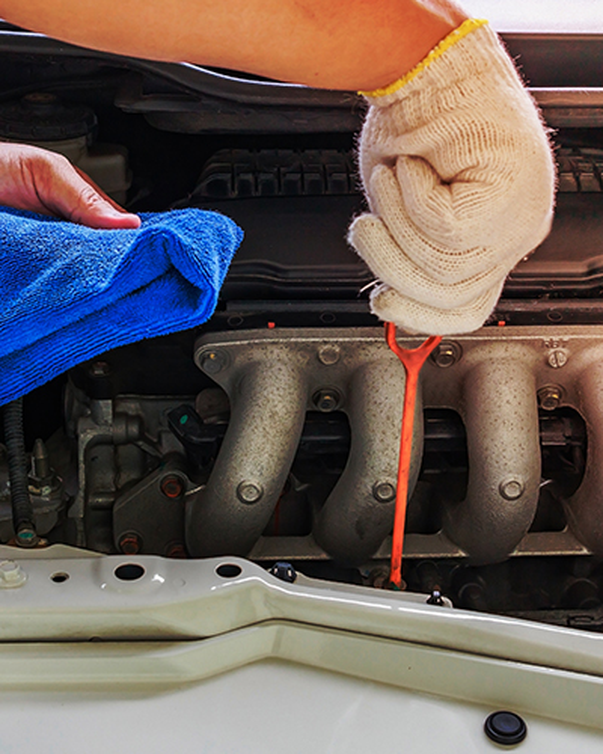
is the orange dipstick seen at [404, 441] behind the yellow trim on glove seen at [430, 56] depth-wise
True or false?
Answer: True.
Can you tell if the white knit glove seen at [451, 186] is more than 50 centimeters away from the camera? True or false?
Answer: True.
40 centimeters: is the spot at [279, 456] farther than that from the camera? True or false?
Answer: True.
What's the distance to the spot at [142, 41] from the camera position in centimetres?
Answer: 64.2 centimeters.
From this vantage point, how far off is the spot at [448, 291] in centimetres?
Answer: 73.6 centimeters.
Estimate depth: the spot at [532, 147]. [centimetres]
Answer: 69.5 centimeters.
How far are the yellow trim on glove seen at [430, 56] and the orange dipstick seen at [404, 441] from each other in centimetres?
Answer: 27.9 centimeters.
